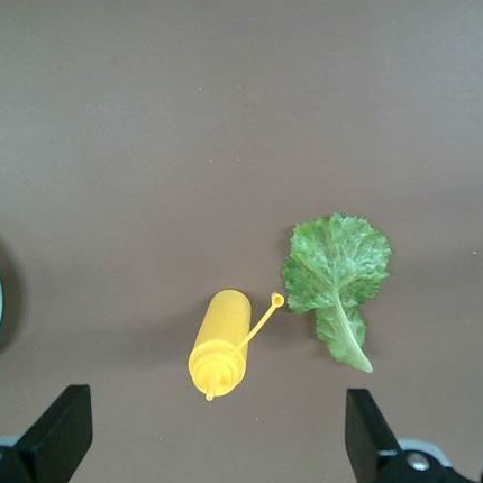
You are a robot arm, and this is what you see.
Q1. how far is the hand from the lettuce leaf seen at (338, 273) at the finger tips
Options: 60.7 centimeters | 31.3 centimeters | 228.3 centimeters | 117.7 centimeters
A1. 31.3 centimeters

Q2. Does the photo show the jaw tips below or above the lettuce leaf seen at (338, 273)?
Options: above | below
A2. below

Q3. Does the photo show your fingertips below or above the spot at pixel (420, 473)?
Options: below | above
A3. above

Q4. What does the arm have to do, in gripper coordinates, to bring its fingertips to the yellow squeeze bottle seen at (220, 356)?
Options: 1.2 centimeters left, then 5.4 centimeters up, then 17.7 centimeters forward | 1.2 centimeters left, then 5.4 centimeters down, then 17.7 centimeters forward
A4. 1.2 centimeters left, then 5.4 centimeters down, then 17.7 centimeters forward

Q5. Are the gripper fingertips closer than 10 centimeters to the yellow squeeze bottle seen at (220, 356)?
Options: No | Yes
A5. No

